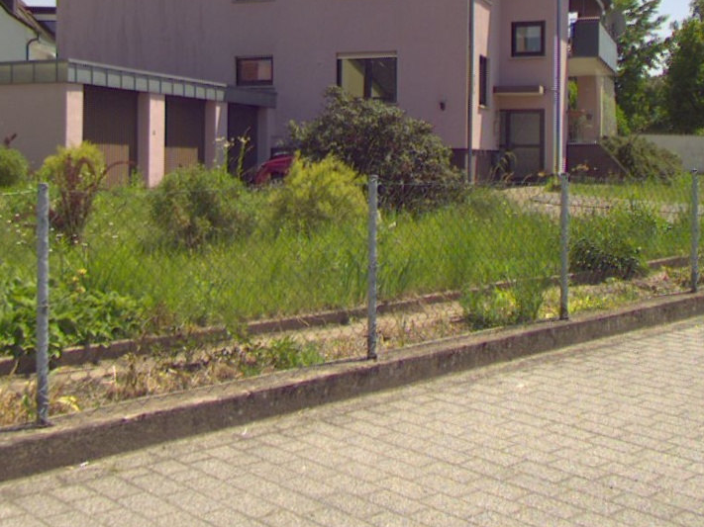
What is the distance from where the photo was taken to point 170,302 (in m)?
6.73

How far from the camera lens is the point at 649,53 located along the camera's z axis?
189ft

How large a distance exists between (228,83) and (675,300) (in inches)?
795

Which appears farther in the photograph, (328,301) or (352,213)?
(352,213)

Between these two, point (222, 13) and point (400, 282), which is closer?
point (400, 282)

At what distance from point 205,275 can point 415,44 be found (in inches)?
743

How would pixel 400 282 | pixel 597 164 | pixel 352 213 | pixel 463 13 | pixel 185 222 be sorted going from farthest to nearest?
pixel 597 164
pixel 463 13
pixel 352 213
pixel 185 222
pixel 400 282

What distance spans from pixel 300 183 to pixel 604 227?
10.9ft

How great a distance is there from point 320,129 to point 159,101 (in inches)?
345

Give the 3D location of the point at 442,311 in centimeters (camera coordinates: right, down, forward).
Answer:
(72, 37, 828)

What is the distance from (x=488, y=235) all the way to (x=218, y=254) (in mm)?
3108

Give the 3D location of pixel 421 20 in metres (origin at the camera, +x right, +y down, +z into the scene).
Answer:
(1.77, -5.99, 24.98)

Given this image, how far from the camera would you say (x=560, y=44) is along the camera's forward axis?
93.6ft

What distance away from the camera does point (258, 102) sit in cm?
2539

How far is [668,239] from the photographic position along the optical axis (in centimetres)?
1234

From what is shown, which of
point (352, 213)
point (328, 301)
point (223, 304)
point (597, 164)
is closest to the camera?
point (223, 304)

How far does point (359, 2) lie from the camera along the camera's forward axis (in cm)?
2545

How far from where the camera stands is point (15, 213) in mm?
11026

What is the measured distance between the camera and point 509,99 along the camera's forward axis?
2883cm

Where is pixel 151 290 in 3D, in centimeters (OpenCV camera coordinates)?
(-145, 19, 705)

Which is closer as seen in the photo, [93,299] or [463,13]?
[93,299]

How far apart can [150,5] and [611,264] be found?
792 inches

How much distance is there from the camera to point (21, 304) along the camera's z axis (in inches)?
240
